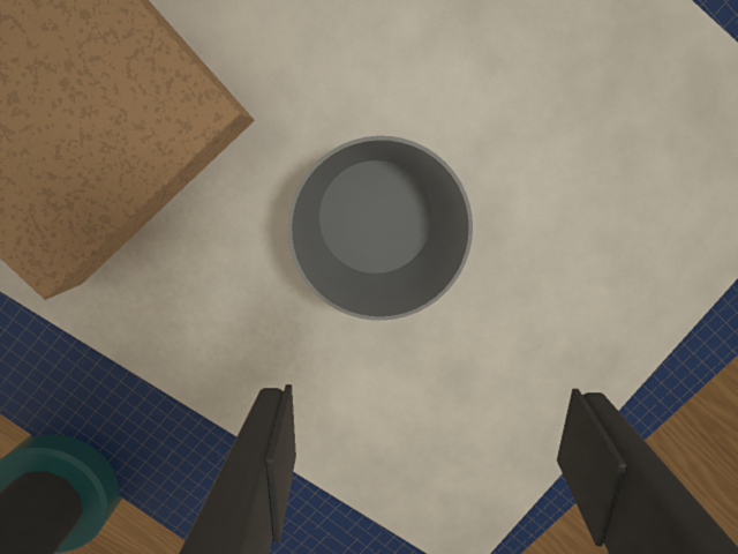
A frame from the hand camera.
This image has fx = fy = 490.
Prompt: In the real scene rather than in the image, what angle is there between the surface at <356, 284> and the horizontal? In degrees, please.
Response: 78

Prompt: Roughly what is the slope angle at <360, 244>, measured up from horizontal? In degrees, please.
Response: 0

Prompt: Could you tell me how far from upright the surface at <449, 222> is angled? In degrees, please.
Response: 9

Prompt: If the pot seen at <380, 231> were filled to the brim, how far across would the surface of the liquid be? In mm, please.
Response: 96

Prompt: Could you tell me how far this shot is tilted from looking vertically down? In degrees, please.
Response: 13

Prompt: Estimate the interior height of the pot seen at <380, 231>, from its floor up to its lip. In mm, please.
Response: 71

